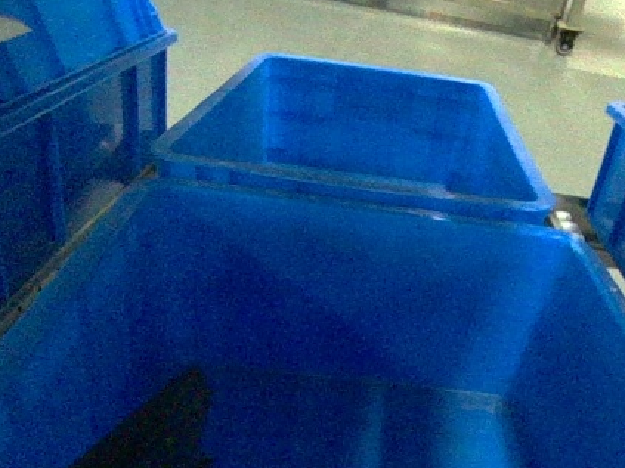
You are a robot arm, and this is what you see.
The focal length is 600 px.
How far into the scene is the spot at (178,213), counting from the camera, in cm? 42.6 centimeters
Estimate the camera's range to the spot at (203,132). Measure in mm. 570 millimeters
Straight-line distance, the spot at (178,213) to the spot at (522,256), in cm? 24.6 centimeters
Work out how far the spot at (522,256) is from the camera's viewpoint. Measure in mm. 422 millimeters
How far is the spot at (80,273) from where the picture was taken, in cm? 32.3 centimeters
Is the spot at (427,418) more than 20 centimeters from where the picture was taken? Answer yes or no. yes
